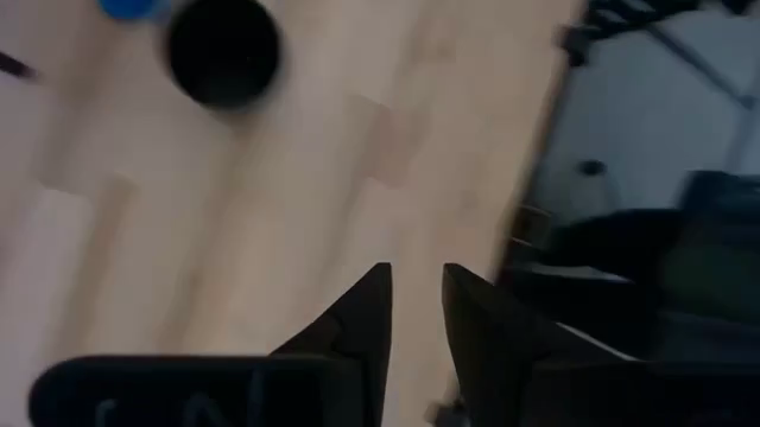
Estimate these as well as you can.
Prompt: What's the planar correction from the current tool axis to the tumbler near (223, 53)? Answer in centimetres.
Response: left 11.5 cm, up 7.1 cm

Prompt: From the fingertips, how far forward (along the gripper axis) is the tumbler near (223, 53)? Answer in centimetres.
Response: 17.5 cm

